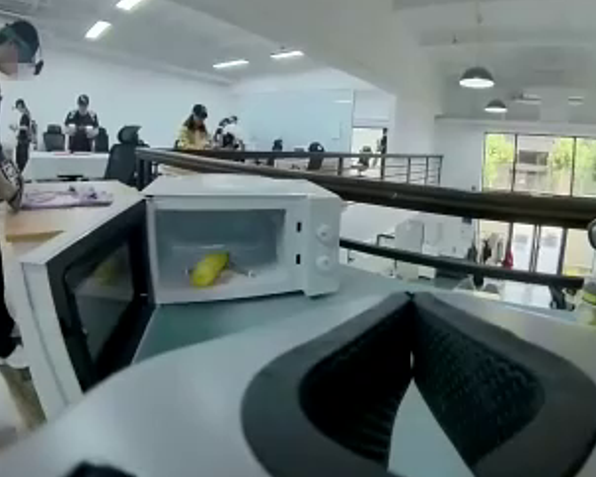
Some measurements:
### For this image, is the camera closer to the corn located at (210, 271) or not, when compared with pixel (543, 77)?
Yes.

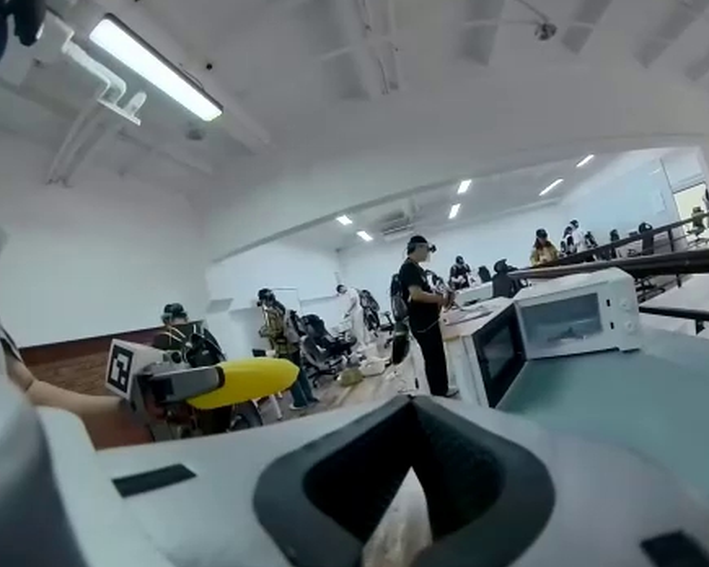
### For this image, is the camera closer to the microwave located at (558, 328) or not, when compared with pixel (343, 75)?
Yes.

